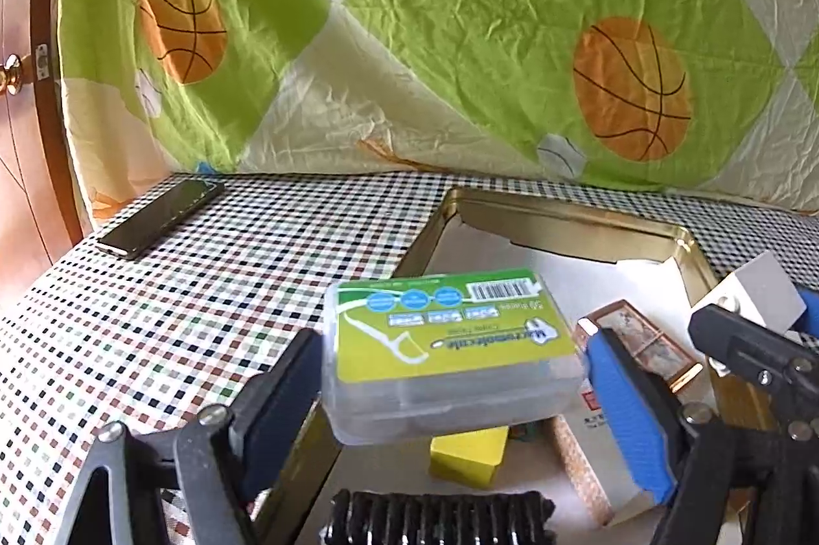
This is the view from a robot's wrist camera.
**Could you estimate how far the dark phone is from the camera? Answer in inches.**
12.9

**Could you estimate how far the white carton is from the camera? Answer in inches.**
4.9

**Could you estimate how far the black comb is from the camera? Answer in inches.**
3.5

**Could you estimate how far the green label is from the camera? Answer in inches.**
4.1

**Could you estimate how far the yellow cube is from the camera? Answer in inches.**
5.3

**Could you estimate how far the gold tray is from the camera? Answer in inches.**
11.9

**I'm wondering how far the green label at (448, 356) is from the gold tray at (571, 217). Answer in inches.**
8.7

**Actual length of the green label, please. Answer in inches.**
2.7

